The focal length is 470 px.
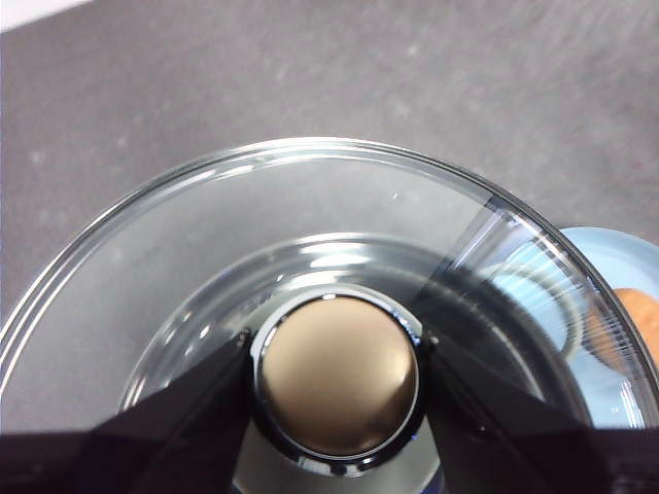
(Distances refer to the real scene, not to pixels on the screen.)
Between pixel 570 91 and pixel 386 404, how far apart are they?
53.1cm

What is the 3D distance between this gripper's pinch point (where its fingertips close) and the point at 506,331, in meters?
0.076

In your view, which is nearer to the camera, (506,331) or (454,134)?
(506,331)

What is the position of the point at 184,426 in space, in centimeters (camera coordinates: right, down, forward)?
(-2.8, 3.3, 8.6)

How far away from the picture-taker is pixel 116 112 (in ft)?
1.606

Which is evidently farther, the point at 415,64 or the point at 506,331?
the point at 415,64

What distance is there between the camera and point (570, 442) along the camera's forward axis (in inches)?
2.55

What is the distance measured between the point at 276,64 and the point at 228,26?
85mm

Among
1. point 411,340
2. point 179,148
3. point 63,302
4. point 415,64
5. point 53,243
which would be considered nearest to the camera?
point 411,340

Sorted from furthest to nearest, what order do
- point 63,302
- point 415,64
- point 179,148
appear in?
point 415,64 > point 179,148 > point 63,302

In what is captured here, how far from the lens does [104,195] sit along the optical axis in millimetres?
445

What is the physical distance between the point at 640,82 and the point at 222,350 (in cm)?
60.0

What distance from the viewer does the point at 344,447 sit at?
101 millimetres

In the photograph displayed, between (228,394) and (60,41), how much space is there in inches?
22.87

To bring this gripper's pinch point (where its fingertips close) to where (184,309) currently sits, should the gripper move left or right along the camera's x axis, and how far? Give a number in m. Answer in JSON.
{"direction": "left", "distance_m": 0.060}

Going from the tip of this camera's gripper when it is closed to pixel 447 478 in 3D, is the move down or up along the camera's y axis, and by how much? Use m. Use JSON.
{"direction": "down", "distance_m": 0.029}

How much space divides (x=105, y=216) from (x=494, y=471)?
150 millimetres

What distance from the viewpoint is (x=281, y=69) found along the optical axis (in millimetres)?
523

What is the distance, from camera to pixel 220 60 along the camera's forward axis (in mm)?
526

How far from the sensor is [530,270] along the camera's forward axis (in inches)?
6.94

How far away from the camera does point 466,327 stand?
7.00 inches

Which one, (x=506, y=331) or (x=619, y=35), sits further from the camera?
(x=619, y=35)

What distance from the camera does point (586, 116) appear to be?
506 mm

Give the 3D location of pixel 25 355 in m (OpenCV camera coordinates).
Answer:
(-0.110, 0.038, 0.166)

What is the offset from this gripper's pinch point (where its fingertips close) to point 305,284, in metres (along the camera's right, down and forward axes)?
(-0.013, -0.012, 0.057)

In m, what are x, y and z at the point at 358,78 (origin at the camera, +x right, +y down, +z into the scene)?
(0.024, -0.188, 0.521)

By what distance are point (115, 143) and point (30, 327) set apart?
358 millimetres
